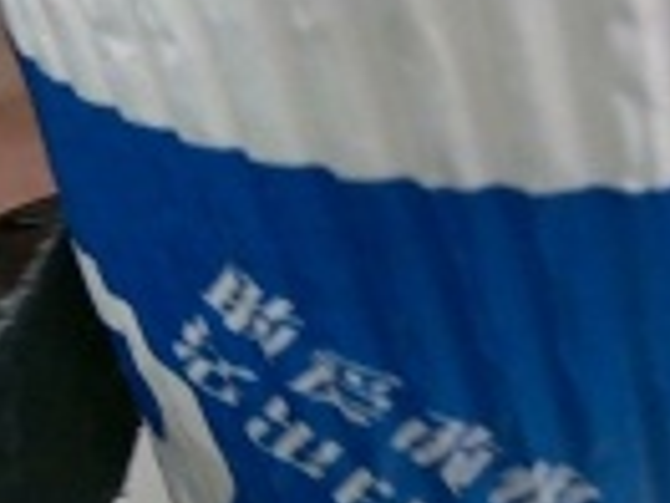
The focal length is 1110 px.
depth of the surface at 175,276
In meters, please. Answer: 0.078 m from the camera.
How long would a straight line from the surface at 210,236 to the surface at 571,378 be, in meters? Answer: Around 0.026 m, point to point.
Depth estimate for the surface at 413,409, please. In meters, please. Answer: About 0.076 m.
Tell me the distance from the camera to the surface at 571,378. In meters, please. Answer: That's 0.072 m.
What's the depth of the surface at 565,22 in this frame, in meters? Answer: Somewhere near 0.058 m.
